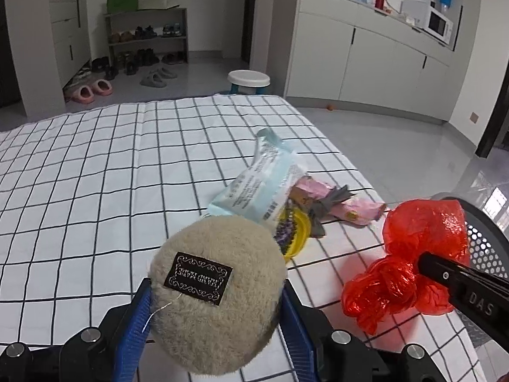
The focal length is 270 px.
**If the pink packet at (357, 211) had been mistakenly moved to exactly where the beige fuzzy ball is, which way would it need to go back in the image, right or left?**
Right.

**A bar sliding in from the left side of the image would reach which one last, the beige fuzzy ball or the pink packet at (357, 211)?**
The pink packet.

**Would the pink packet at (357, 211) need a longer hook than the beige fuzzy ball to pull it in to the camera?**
Yes.

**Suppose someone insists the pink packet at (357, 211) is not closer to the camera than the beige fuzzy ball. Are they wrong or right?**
Right.

